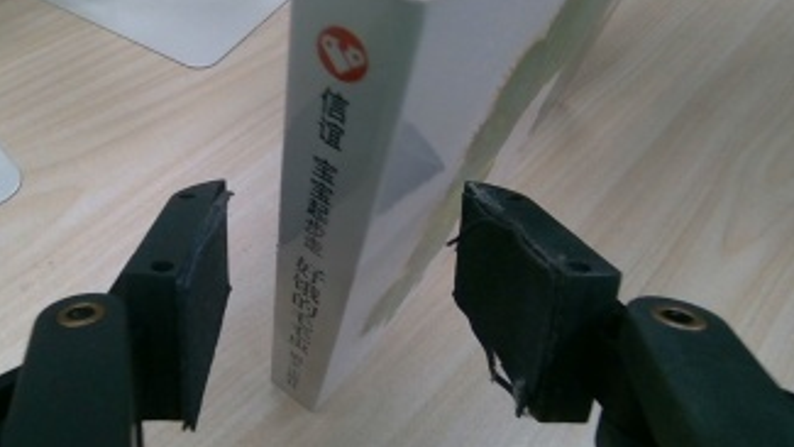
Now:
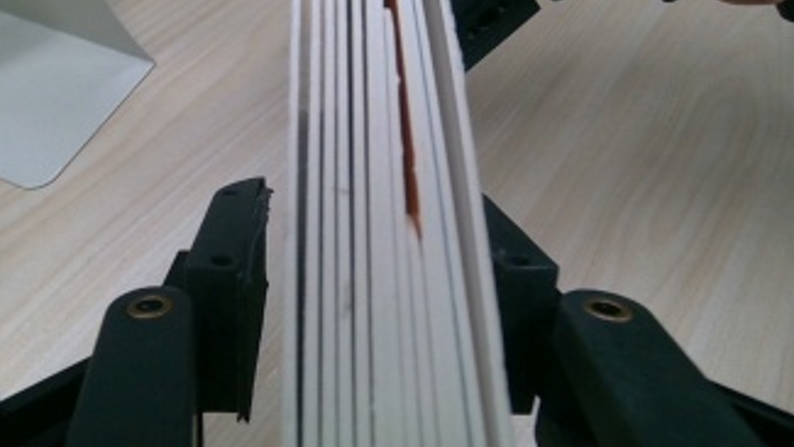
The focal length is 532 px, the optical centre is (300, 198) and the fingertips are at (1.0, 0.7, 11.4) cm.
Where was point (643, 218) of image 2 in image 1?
[760, 164]
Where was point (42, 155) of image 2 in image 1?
[203, 43]
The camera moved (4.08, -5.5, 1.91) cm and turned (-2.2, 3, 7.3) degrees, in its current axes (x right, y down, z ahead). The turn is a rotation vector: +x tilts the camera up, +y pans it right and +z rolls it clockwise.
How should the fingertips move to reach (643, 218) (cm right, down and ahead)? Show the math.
Same point in image 1: (760, 164)
Lens distortion: small
With the camera's turn undone = (760, 164) rotated by (2.2, -3, -7.3) degrees = (707, 91)
Disparity in y = 91 - 218 = -127 px
Pixels from centre = 91 - 198 = -107 px
Depth = (focal length · move down - pixels from centre · move ahead) / disparity = (532 · (-5.5) - (-107) · 1.91) / (-127) = (-2926 - (-204.37)) / (-127) = -2721.63 / (-127) = 21.4 cm
Right of the camera = (x - centre x) · depth / focal length = (643 - 300) · 21.4 / 532 = 13.8 cm
Down from the camera = (y - centre y) · depth / focal length = (218 - 198) · 21.4 / 532 = 0.8 cm
Offset = (right, down, depth) - fingertips = (13.8, 0.8, 21.4) - (1.0, 0.7, 11.4) = (12.8, 0.1, 10.0) cm
Would closing now pinch that exact spot? no
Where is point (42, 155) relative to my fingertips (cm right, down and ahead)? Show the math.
Same point in image 1: (203, 43)
Lens distortion: small
With the camera's turn undone = (203, 43) rotated by (2.2, -3, -7.3) degrees = (152, 34)
Disparity in y = 34 - 155 = -121 px
Pixels from centre = 34 - 198 = -164 px
Depth = (focal length · move down - pixels from centre · move ahead) / disparity = (532 · (-5.5) - (-164) · 1.91) / (-121) = (-2926 - (-313.24)) / (-121) = -2612.76 / (-121) = 21.6 cm
Right of the camera = (x - centre x) · depth / focal length = (42 - 300) · 21.6 / 532 = -10.5 cm
Down from the camera = (y - centre y) · depth / focal length = (155 - 198) · 21.6 / 532 = -1.7 cm
Offset = (right, down, depth) - fingertips = (-10.5, -1.7, 21.6) - (1.0, 0.7, 11.4) = (-11.5, -2.4, 10.2) cm
Would closing now pinch that exact spot? no
